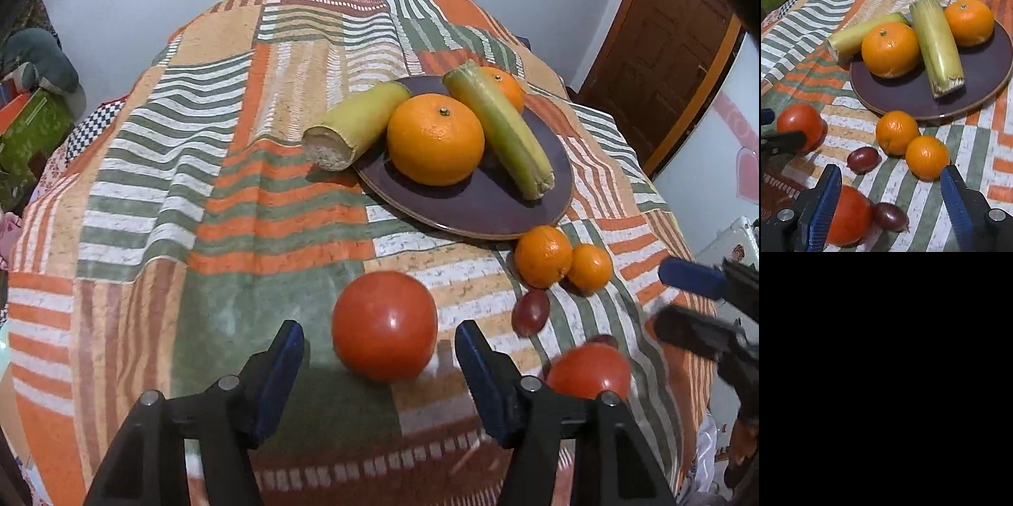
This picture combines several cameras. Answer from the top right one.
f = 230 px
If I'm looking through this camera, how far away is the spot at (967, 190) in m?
0.093 m

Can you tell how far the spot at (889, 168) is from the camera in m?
0.191 m

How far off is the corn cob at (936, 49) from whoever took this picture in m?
0.203 m

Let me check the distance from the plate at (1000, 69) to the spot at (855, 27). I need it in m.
0.179 m

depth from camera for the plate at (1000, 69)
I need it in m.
0.204 m

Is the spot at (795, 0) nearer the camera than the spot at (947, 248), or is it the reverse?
the spot at (947, 248)

